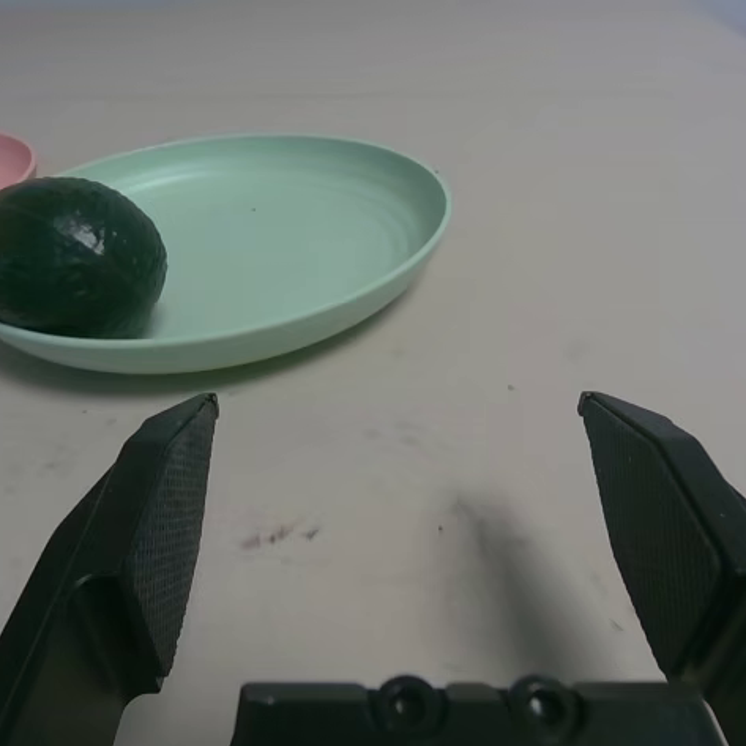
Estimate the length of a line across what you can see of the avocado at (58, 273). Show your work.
True size ≈ 4.8 cm
Opposite edges: (49, 332), (75, 178)
Apparent size = √((75 - 49)² + (332 - 178)²) = 156 px
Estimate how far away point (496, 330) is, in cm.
20.9
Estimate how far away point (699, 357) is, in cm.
19.2
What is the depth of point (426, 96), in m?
0.414
